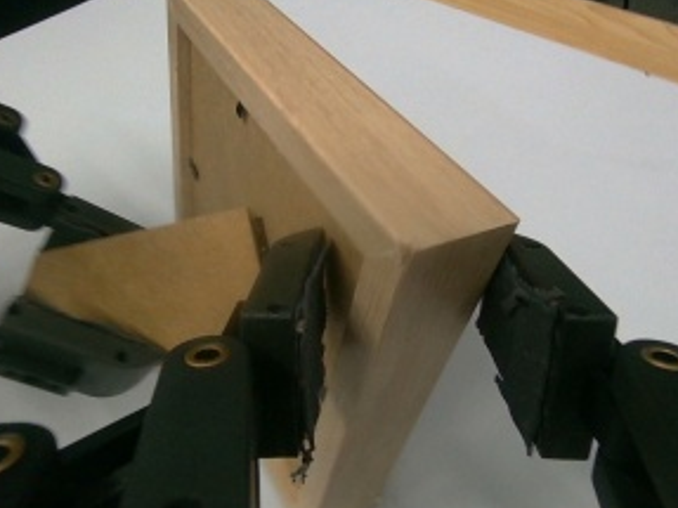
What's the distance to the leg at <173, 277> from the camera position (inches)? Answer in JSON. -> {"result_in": 5.5}
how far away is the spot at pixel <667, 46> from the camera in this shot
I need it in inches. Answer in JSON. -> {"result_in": 13.0}
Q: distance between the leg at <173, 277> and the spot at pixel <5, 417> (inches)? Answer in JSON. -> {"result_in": 4.6}
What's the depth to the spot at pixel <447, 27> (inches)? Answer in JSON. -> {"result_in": 13.4}
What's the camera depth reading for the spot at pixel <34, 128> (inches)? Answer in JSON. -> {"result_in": 12.7}
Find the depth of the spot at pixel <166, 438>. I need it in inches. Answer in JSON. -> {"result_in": 2.2}
